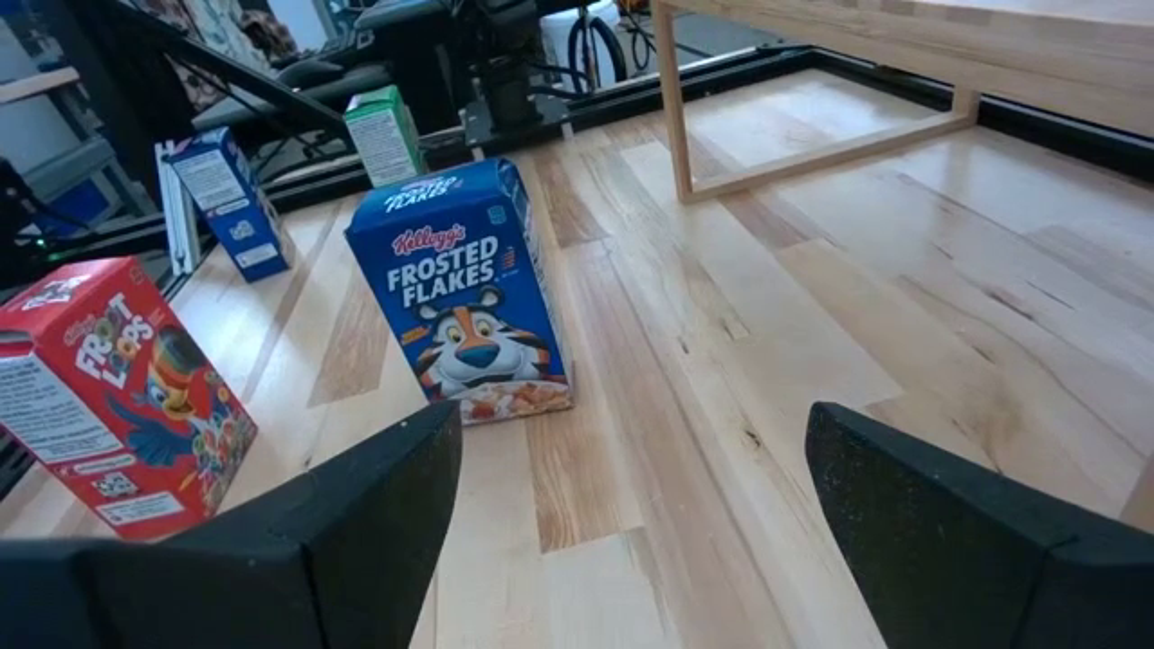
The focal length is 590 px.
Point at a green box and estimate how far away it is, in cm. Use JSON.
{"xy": [379, 118], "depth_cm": 47.6}
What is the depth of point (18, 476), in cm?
37.8
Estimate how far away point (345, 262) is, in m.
0.530
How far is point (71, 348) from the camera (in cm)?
24.0
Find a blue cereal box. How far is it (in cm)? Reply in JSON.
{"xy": [442, 240], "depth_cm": 25.3}
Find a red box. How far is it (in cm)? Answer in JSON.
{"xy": [121, 408], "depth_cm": 25.9}
